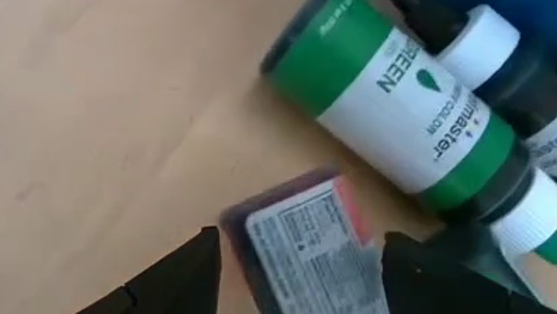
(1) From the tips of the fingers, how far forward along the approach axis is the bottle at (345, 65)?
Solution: roughly 2.7 cm
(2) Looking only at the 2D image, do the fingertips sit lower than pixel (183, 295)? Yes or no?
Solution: no
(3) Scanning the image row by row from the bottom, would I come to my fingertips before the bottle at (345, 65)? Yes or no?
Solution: yes
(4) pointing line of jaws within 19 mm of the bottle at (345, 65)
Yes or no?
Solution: no
